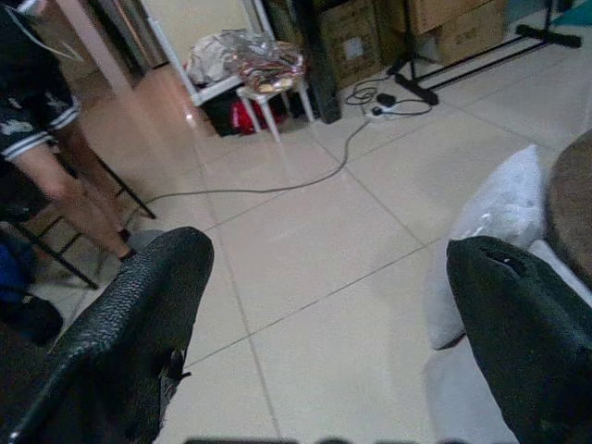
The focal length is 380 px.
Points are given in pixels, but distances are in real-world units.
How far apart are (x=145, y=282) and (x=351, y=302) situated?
3.293 ft

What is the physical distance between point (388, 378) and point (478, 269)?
2.807 ft

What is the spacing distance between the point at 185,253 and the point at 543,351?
0.074 m

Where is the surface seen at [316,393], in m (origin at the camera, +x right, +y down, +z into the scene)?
(0.040, 0.408, 0.881)

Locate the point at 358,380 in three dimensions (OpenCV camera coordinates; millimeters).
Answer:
(136, 372, 869)

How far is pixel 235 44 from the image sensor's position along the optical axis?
1.751 meters

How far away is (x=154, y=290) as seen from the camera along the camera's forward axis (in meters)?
0.069

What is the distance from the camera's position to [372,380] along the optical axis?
0.858 m

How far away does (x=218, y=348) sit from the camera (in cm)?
107.0

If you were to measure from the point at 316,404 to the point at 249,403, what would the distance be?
0.575ft

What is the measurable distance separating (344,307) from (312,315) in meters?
0.094

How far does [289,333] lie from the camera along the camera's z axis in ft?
3.368

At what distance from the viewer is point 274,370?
963 millimetres

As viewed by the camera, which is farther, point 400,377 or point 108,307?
point 400,377

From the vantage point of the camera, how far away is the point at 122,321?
0.063m

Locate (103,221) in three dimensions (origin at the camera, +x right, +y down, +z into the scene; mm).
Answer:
(-666, 5, 1269)

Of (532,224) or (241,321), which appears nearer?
(532,224)

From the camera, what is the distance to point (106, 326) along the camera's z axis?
0.063 meters

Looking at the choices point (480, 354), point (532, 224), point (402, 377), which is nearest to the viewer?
point (480, 354)

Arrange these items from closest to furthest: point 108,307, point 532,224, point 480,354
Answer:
point 108,307 → point 480,354 → point 532,224

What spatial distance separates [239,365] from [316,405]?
0.252 m

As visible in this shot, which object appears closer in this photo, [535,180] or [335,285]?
[535,180]

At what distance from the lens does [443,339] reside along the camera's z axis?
82.4 centimetres
